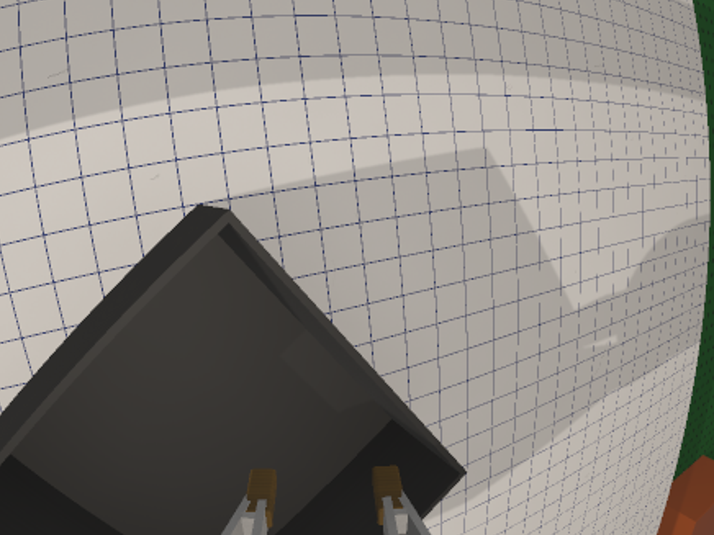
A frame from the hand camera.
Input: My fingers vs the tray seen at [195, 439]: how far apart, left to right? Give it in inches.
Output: 1.7 in to the left.
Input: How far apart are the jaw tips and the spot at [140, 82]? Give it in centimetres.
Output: 13.7 cm.
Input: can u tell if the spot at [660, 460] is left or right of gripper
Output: Right.
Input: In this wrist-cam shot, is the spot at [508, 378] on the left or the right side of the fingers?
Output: Right.
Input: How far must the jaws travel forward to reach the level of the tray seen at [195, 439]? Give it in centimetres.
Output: 1.1 cm.
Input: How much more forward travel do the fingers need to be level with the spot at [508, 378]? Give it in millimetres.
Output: 67 mm.
